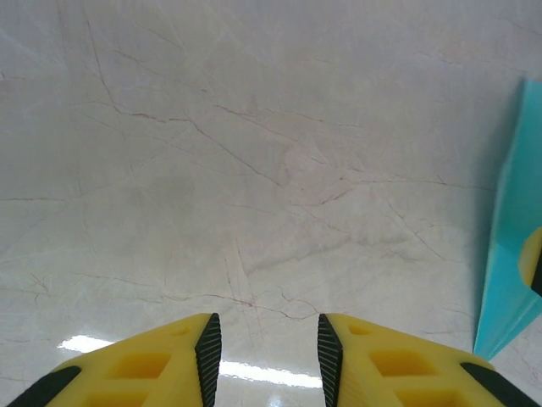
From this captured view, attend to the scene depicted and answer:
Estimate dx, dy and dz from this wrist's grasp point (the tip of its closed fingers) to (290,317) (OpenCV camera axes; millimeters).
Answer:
(13, 29, 97)

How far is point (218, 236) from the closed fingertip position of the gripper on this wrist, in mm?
90

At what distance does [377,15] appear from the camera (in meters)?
0.203

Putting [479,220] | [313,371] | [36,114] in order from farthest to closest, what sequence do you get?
[479,220] → [313,371] → [36,114]

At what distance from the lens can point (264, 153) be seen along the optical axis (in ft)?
0.602

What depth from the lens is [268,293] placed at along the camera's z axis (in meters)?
0.186

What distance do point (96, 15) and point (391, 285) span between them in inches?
8.66

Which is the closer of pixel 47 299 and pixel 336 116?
pixel 47 299

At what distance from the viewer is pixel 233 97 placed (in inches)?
6.99

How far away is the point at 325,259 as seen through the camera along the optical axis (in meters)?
0.195

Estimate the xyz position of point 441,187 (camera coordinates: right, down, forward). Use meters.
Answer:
(0.116, -0.011, 0.219)

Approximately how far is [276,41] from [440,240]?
6.42 inches

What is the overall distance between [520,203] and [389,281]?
123mm

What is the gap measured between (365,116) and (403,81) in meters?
0.037

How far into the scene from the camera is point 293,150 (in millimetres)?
188

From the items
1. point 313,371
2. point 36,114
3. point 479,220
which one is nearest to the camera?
point 36,114

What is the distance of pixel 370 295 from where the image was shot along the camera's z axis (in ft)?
0.673

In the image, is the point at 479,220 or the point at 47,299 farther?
the point at 479,220

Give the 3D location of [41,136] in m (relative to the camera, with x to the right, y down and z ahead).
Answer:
(-0.104, -0.032, 0.152)

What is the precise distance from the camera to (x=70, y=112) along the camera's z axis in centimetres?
15.5

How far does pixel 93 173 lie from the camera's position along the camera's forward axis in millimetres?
159

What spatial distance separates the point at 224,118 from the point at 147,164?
47mm

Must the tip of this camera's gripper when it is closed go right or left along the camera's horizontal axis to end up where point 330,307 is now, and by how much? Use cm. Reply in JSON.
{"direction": "right", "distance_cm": 3.8}

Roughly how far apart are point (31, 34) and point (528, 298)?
0.344 meters

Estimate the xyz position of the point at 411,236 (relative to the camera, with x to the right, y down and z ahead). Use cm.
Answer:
(9.3, 2.0, 21.3)

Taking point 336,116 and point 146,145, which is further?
point 336,116

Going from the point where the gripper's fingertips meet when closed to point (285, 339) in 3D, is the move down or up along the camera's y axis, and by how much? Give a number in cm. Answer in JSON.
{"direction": "down", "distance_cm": 4.2}
